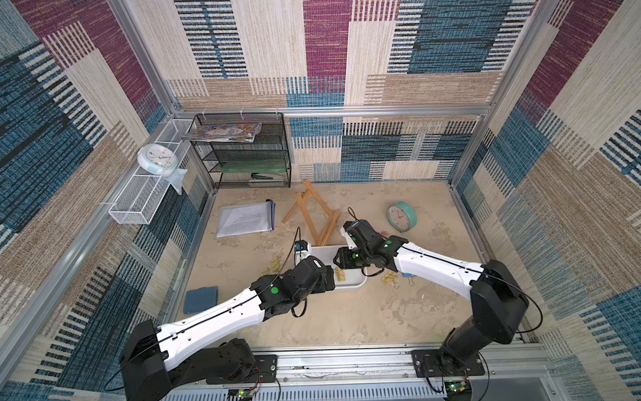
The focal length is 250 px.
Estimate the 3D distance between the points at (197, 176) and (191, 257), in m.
0.360
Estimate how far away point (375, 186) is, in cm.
122.3
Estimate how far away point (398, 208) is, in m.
0.978
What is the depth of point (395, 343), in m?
0.803
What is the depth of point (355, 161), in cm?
117.2
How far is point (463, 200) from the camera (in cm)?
119.9
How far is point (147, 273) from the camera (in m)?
0.816
